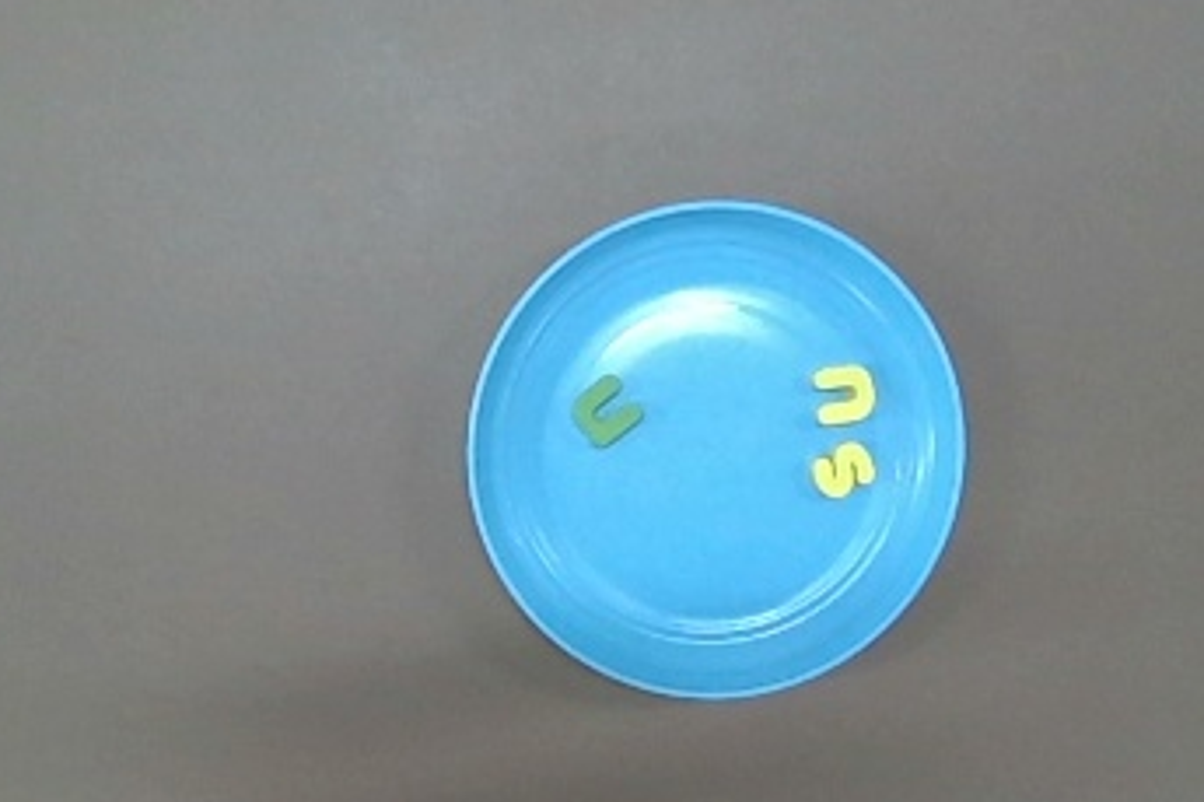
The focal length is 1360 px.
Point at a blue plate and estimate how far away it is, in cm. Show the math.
Position in the image: (719, 408)
Edge pixels: (470, 451), (964, 451)
Span in the image = 964 − 470 = 494 px
Physical span ≈ 19.6 cm
Depth = focal length × physical span / span in the image = 1360 × 19.6 / 494 = 54.0 cm
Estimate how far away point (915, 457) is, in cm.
55.0
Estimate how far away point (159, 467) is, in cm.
55.5
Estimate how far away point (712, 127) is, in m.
0.544
